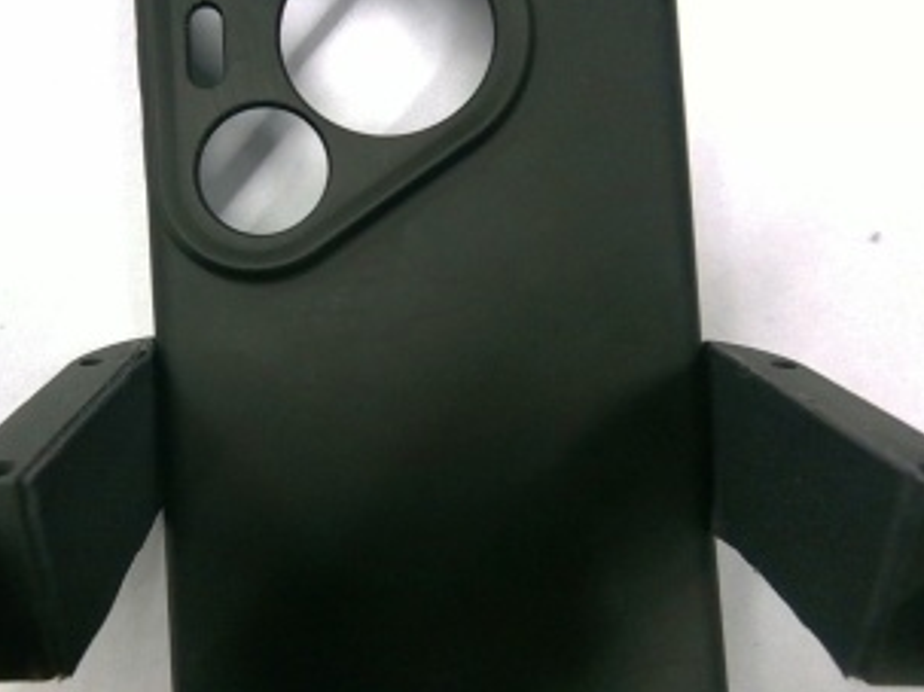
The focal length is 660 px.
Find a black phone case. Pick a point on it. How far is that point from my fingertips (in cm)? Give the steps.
Where the fingertips would meet: at (428, 373), depth ~ 11.4 cm
Black phone case: at (437, 452), depth ~ 8.5 cm
Ahead = object depth - fingertip depth = 8.5 - 11.4 = -2.9 cm
Right of the fingertips ~ -0.1 cm
Down from the fingertips ~ 0.8 cm
Distance = sqrt(ahead**2 + right**2 + down**2) = sqrt((-2.9)**2 + (-0.1)**2 + 0.8**2) = 3.0 cm
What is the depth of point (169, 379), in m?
0.086
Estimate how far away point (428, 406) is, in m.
0.085
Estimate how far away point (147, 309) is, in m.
0.096
